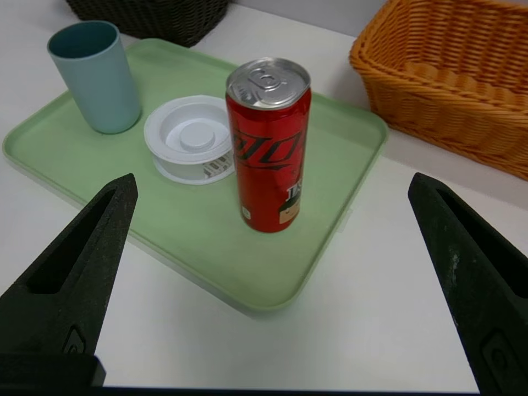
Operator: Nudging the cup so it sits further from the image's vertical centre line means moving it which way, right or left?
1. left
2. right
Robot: 1.
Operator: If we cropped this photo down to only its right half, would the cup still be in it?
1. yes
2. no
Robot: 2.
